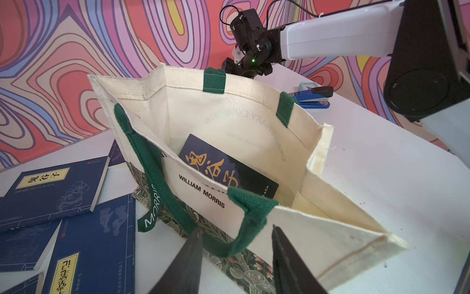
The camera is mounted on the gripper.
Q1. Please report the left/right offset of the dark book at (219, 166) from the gripper.
A1. It comes to 3.1 centimeters to the left.

Q2. tcp to the dark book at (219, 166) along the approach axis, how far
A2. Still 20.3 centimeters.

